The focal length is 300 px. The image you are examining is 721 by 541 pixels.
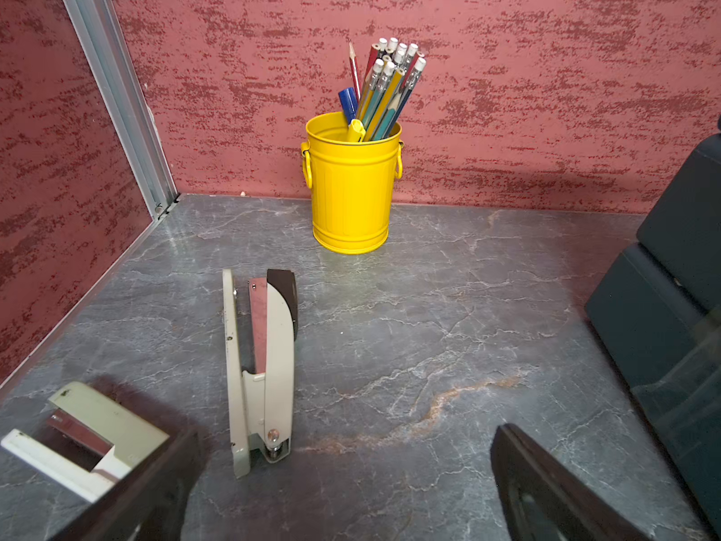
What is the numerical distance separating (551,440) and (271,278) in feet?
0.778

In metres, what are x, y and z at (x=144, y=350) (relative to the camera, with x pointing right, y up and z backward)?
(-0.174, -0.060, -0.235)

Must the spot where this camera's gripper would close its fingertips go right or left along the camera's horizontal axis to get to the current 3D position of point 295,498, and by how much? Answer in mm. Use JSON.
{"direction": "left", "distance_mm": 33}

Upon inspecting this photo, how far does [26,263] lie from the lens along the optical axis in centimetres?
27.3

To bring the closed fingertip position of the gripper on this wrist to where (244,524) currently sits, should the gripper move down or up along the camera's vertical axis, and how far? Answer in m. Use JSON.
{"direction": "down", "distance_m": 0.080}

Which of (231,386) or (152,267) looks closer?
(231,386)

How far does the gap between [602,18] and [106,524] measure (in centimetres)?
50.9

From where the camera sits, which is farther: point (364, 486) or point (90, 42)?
point (90, 42)

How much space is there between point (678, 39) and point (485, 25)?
21.2 cm

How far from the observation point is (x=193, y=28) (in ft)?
1.090

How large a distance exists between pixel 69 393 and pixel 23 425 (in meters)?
0.050

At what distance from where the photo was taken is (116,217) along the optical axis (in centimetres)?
38.0

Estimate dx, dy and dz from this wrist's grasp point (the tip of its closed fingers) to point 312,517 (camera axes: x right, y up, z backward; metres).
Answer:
(-0.023, -0.078, -0.073)

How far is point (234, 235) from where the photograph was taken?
352mm

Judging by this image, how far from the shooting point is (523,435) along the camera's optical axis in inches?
3.48

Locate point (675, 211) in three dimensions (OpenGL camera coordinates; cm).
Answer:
(21.1, 3.7, -21.4)

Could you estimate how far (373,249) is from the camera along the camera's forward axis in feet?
1.141

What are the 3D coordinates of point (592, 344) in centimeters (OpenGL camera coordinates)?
(19.8, -5.9, -27.1)

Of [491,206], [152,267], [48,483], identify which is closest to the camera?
[48,483]

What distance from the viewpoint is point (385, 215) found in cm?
33.4

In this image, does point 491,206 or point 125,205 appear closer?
point 125,205

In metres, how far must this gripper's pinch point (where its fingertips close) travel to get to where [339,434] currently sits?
0.118

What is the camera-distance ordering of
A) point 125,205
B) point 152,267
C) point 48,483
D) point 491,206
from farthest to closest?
point 491,206 > point 125,205 > point 152,267 > point 48,483

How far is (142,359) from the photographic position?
0.755ft

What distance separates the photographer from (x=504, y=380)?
239 mm

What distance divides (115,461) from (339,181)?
0.808ft

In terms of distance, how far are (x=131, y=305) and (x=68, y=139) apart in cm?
19.7
